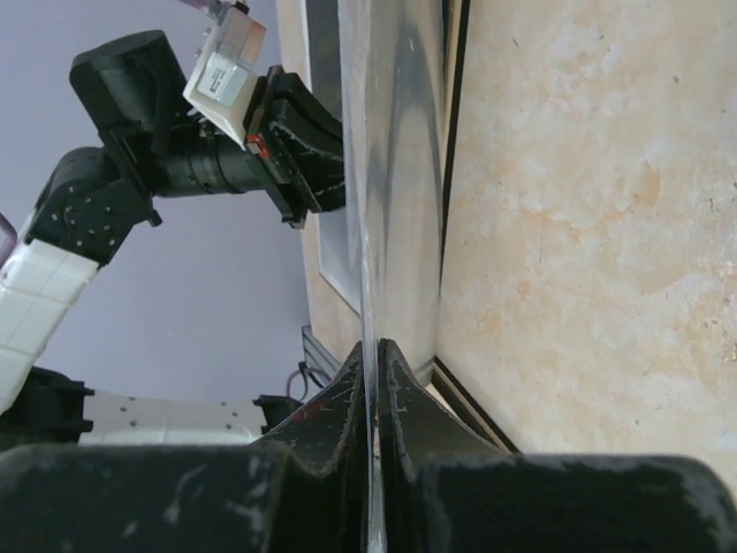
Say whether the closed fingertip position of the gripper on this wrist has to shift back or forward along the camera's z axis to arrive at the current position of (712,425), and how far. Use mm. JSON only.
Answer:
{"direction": "forward", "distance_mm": 62}

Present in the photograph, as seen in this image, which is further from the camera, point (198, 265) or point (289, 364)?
point (289, 364)

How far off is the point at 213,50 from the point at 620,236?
0.803ft

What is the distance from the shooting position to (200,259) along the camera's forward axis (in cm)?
86.3

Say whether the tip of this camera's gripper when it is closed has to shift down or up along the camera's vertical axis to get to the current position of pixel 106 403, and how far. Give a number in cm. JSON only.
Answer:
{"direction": "down", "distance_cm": 11.0}

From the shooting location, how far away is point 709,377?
0.21 meters

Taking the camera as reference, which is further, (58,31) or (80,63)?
(58,31)

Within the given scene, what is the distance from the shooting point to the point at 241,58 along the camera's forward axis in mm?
291

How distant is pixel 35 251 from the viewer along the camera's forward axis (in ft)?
1.24

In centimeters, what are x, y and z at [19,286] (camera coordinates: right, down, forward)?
(-26.7, 0.8, 38.9)

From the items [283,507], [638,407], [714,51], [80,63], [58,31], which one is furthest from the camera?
[58,31]

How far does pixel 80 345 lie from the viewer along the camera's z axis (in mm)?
820

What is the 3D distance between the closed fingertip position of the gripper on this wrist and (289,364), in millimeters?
842

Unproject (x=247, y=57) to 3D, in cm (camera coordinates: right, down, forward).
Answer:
(-7.1, -12.8, 29.4)

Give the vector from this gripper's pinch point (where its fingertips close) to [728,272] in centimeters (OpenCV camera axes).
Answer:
(14.4, -2.3, 4.6)

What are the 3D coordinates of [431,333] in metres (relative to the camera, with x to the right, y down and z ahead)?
(0.058, 0.052, 0.456)

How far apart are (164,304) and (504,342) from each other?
67.1cm

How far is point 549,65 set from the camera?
10.60 inches

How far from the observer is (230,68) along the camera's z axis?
291mm

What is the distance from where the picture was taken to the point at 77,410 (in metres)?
0.50

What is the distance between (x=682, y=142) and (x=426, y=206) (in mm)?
226

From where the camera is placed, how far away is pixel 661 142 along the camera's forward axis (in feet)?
0.70

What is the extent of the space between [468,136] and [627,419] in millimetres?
212

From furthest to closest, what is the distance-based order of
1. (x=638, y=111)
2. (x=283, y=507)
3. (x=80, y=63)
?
(x=80, y=63), (x=638, y=111), (x=283, y=507)

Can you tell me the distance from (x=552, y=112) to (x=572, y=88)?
1.9 cm

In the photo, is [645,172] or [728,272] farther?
[645,172]

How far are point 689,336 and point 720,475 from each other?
2.45 inches
